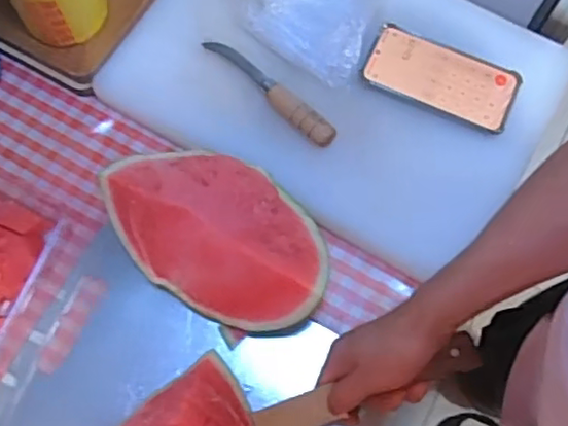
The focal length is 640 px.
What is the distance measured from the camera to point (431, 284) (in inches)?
19.86

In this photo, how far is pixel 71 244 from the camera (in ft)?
2.15

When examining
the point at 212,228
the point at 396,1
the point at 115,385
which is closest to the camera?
the point at 212,228

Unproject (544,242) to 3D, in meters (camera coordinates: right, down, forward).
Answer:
(0.185, 0.021, 0.464)

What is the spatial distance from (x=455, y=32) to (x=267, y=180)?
267 mm

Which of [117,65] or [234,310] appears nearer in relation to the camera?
[234,310]

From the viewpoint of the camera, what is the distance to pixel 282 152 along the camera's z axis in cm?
66.8

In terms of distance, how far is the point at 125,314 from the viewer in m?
0.63

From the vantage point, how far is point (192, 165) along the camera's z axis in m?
0.60

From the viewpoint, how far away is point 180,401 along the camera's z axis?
53.0 centimetres

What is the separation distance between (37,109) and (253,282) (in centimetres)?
33.8

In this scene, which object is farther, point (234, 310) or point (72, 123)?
point (72, 123)

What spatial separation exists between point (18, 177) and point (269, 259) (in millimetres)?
311

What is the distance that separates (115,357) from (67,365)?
0.157ft

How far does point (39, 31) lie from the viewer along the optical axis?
0.66m

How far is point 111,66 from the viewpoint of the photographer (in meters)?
0.68

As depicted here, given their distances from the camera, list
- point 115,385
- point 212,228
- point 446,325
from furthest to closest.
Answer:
1. point 115,385
2. point 212,228
3. point 446,325

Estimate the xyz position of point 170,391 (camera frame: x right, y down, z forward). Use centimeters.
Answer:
(-10.3, 16.1, 57.5)

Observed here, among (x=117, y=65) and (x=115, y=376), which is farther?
(x=117, y=65)

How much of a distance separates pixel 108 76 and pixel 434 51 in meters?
0.35

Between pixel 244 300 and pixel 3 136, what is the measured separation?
344 mm

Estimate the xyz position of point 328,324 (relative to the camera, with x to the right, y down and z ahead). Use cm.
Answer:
(4.4, 10.9, 62.8)

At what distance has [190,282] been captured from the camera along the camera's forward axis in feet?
1.94
